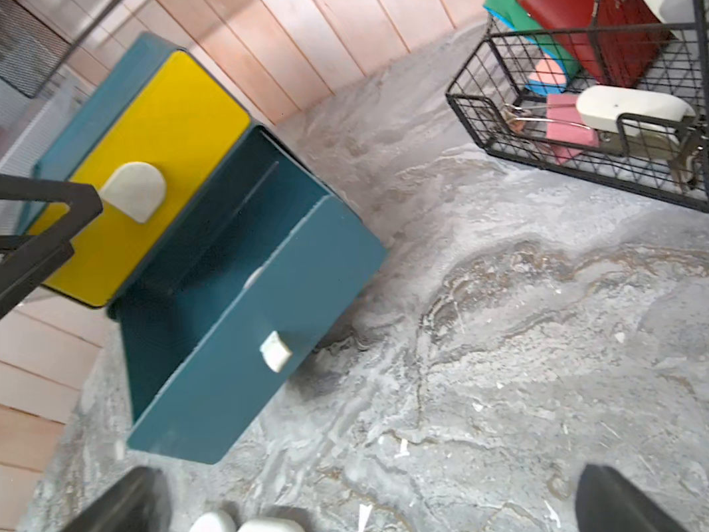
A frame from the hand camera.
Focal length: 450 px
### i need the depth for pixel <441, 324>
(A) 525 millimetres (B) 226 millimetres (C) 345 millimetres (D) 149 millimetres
(C) 345 millimetres

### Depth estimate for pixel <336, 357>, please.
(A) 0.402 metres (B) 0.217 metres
(A) 0.402 metres

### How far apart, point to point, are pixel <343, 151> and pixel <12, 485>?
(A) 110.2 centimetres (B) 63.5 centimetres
(B) 63.5 centimetres

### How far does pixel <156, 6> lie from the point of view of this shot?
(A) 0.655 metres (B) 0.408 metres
(A) 0.655 metres

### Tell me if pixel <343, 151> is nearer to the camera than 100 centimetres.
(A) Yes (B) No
(A) Yes

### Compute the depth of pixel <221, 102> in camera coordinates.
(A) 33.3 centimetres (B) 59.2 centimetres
(A) 33.3 centimetres

